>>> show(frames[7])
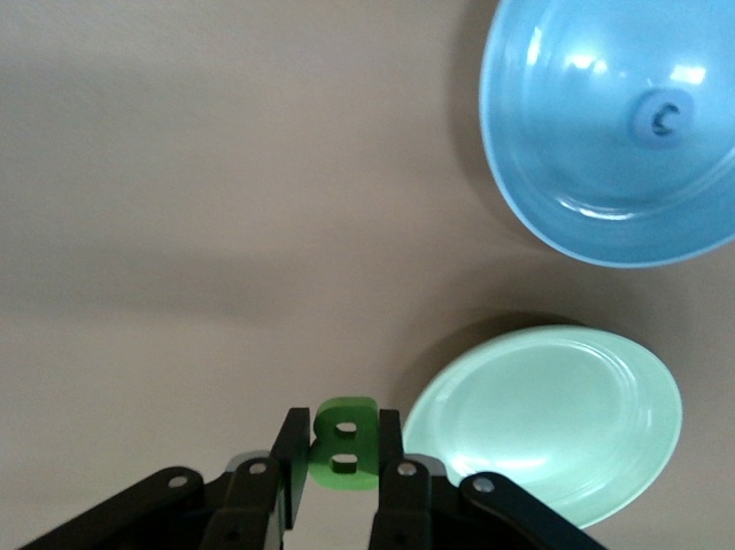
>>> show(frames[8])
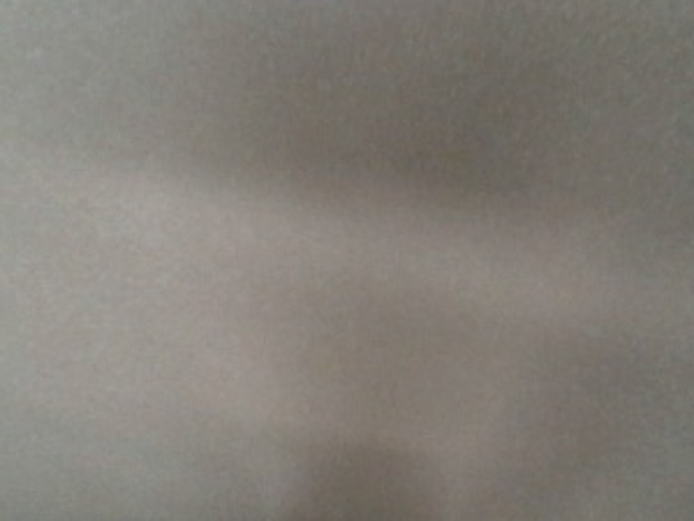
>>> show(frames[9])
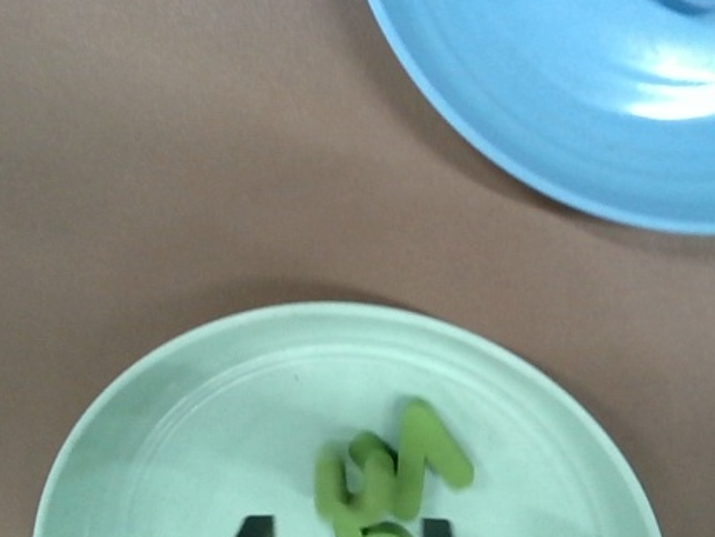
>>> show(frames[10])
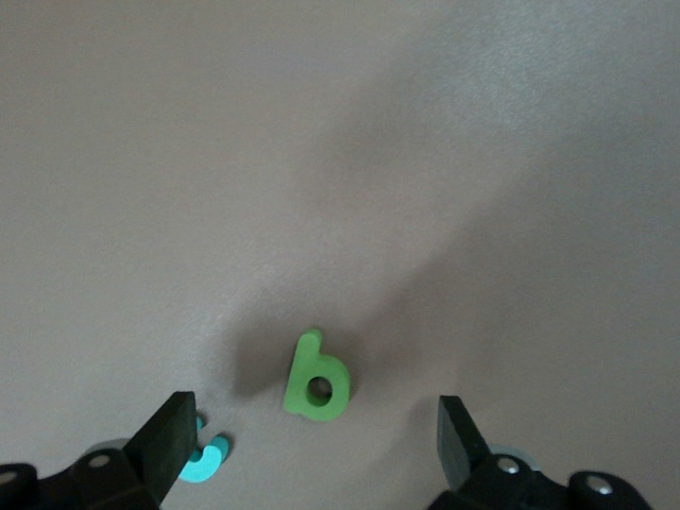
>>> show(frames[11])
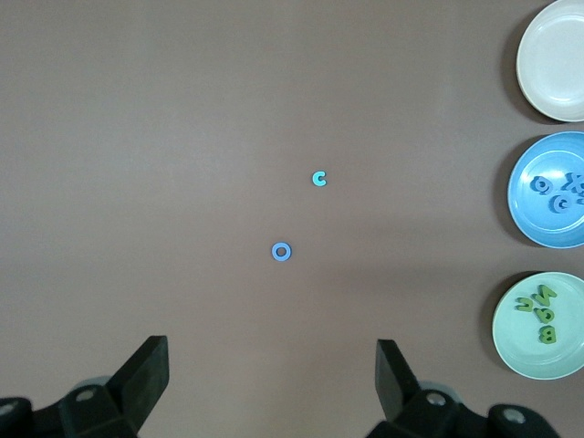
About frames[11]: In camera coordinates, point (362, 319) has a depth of 643 mm.
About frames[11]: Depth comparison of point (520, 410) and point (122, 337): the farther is point (122, 337).
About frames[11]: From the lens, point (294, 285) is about 635 mm away.
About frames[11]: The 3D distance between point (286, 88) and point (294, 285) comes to 343 mm.
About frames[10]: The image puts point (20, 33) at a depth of 174 mm.
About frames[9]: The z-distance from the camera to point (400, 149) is 200 mm.
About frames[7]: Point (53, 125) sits 241 mm from the camera.
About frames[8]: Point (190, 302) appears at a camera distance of 139 mm.
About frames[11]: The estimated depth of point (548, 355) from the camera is 646 mm.
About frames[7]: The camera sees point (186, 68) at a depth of 233 mm.
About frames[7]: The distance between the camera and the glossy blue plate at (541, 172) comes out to 258 mm.
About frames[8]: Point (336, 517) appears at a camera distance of 149 mm.
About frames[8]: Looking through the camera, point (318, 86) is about 127 mm away.
